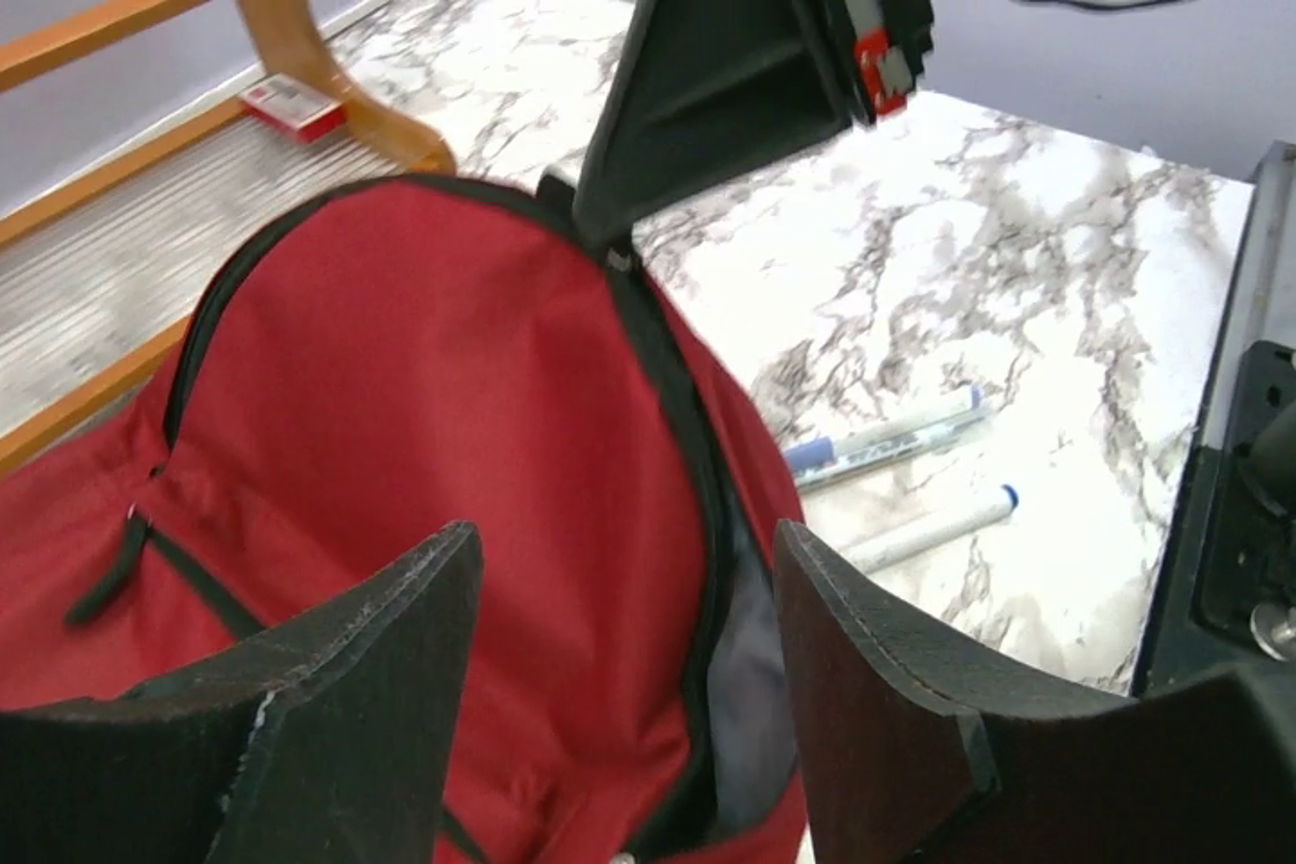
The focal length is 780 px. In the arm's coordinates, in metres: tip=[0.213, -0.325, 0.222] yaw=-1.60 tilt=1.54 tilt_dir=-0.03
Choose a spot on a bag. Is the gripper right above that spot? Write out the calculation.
Bag: pixel (440, 368)
Spot straight below the gripper: (642, 755)
Offset right in the picture ≈ -0.075 m
Offset up in the picture ≈ 0.123 m
Picture right, in the arm's axes = (cos(yaw), sin(yaw)) = (cos(-1.60), sin(-1.60)) = (-0.029, -1.000)
Picture up, in the arm's axes = (-sin(yaw), cos(yaw)) = (1.000, -0.029)
Move = offset right * picture right + offset up * picture up = -0.075 * (-0.029, -1.000) + 0.123 * (1.000, -0.029) = (0.125, 0.071) m
Target = tip + move = (0.213, -0.325) + (0.125, 0.071) = (0.338, -0.254) m
Length of the move = sqrt(0.125^2 + 0.071^2) = 0.144 m
Lined up (within 0.02 m)? 0.144 >= 0.02, so no
